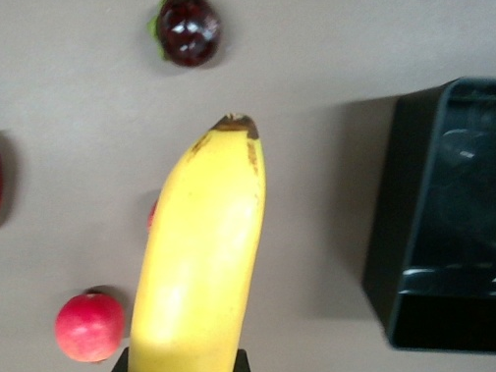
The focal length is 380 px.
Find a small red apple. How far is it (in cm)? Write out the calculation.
Pixel: (89, 322)
Endpoints: (55, 327), (123, 327)
Size in the image = 123 - 55 = 68 px
Actual size: about 7.4 cm
Distance = focal length * actual size / size in the image = 380 * 7.4 / 68 = 41.4 cm
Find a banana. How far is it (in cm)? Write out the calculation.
Pixel: (205, 233)
Endpoints: (139, 283), (245, 301)
Size in the image = sqrt((245 - 139)^2 + (301 - 283)^2) = 108 px
Actual size: about 3.3 cm
Distance = focal length * actual size / size in the image = 380 * 3.3 / 108 = 11.6 cm
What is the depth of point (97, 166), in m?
0.416
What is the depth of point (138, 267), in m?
0.456
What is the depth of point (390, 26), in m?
0.360
